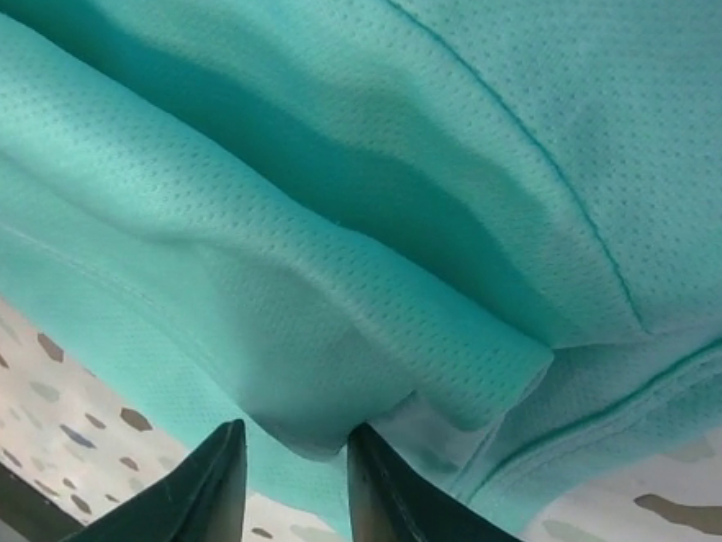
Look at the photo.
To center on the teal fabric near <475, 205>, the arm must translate right.
